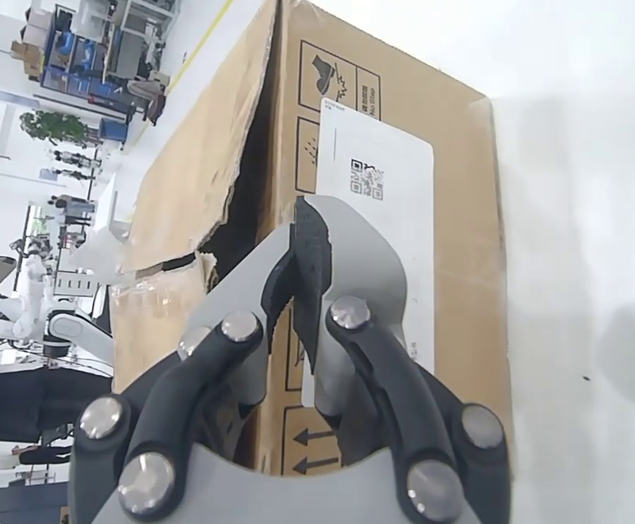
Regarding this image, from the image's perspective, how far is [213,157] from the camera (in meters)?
0.176

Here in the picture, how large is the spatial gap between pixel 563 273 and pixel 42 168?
8172mm

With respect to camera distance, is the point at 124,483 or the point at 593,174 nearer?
the point at 124,483

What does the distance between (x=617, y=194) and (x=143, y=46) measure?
231.84 inches

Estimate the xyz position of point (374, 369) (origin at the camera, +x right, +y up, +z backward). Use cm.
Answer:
(1.1, -2.1, -7.6)

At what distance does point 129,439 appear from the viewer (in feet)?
0.220

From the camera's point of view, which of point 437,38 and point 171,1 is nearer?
point 437,38

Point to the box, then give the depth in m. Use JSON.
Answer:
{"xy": [440, 265], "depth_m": 0.199}

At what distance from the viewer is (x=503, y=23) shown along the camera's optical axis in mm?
238

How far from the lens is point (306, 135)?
0.156m

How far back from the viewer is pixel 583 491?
18.8cm

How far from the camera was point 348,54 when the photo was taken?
17.4 cm

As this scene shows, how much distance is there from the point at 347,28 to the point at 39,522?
611.1 cm

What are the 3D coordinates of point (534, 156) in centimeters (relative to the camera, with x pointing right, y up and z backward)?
(12.6, 6.1, -21.8)

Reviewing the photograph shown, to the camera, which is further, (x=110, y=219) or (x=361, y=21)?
(x=110, y=219)

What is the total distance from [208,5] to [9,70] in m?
3.977

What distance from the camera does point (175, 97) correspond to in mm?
3752

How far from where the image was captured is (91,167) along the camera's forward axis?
6409mm
